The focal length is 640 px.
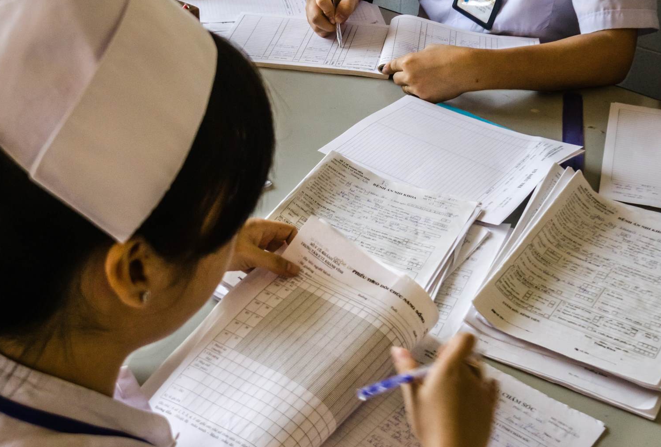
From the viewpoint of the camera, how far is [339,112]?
122cm

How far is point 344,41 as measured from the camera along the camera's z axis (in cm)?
143

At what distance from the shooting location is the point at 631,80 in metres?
2.15

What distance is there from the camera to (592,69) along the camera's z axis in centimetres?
127

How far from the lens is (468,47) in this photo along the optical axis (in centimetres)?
133

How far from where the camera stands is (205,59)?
0.50 m

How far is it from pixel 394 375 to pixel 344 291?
12 cm

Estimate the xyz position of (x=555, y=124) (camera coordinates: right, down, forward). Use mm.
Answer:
(415, -182, 1198)

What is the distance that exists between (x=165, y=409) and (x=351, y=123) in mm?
672

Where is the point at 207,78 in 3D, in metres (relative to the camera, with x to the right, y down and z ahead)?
(-0.09, -0.11, 0.49)

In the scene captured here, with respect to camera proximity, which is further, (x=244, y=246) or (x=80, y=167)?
(x=244, y=246)

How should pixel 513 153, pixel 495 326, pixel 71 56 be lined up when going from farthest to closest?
pixel 513 153 > pixel 495 326 > pixel 71 56

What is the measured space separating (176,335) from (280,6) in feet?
3.35

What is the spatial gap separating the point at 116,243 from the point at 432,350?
0.43 m

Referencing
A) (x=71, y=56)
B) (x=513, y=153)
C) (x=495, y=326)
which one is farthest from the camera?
(x=513, y=153)

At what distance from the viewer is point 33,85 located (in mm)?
413

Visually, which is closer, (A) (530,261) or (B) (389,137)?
(A) (530,261)

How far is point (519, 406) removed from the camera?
2.31 feet

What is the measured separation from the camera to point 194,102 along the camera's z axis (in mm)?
476

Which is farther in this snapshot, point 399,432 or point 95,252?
point 399,432

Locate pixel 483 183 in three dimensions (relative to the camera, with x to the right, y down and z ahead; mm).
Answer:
(243, -64, 1029)

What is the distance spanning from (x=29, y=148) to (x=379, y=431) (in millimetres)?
456

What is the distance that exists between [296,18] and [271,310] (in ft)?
3.05
